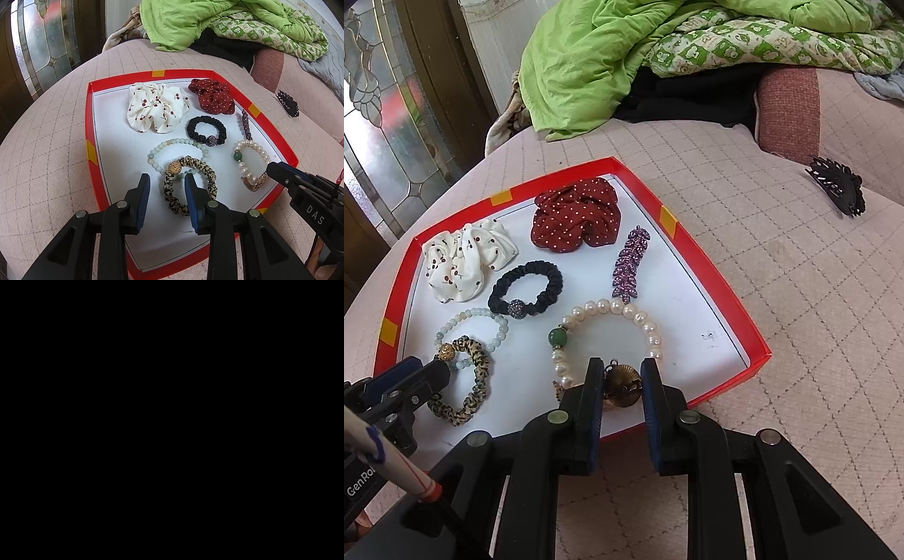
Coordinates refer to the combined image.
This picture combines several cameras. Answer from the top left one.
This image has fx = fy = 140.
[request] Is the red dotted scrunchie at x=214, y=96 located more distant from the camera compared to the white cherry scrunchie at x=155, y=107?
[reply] Yes
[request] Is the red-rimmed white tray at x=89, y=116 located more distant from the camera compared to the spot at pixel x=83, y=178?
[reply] Yes
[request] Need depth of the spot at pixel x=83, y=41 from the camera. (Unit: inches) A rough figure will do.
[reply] Approximately 20 inches
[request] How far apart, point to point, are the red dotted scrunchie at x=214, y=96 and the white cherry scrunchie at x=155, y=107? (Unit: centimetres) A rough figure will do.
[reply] Approximately 10 centimetres
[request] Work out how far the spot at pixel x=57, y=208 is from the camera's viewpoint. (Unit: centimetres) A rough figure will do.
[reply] Approximately 10 centimetres
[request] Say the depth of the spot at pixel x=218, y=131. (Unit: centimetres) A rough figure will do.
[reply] Approximately 19 centimetres
